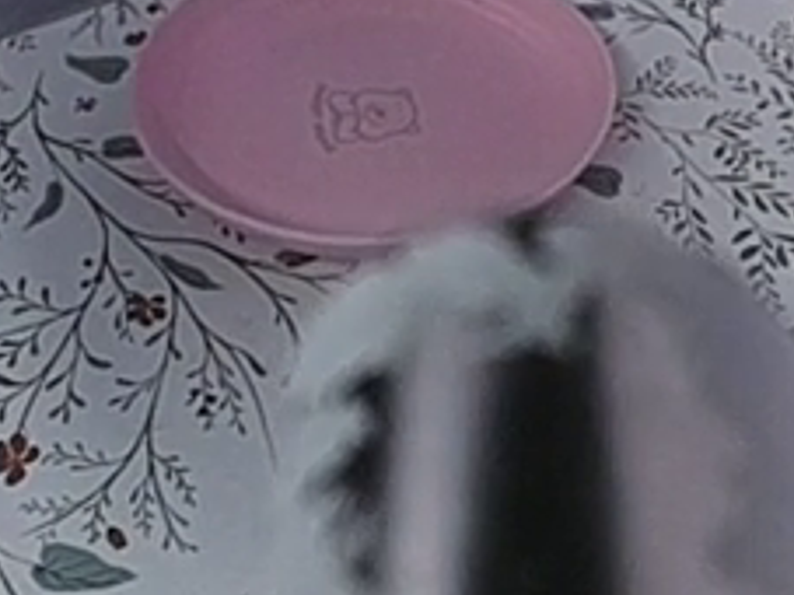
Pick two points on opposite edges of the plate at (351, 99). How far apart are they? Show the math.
Actual span ~ 19.5 cm
Opposite edges: (134, 98), (613, 98)
Span in the image = 613 - 134 = 479 px
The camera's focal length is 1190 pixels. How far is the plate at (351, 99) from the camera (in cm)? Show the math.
Distance from the camera = focal length * actual span / span in the image = 1190 * 19.5 / 479 = 48.4 cm
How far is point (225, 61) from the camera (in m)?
0.496
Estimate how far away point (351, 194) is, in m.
0.456
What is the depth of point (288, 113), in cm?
48.5
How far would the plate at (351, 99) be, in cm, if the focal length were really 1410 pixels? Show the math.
Distance from the camera = focal length * actual span / span in the image = 1410 * 19.5 / 479 = 57.4 cm
